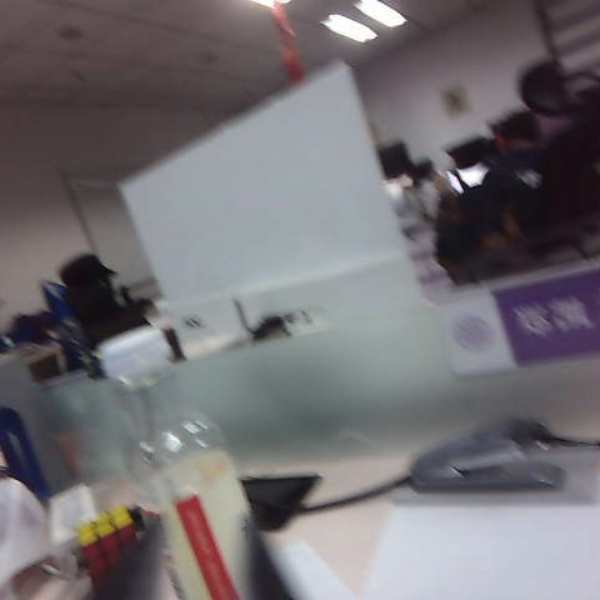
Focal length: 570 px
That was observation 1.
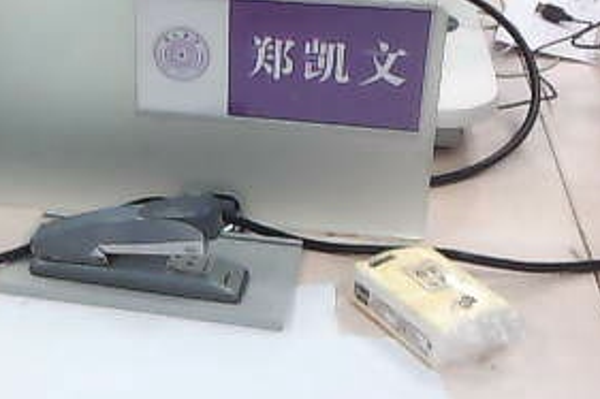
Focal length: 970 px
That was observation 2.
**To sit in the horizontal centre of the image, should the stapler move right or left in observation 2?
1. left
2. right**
2

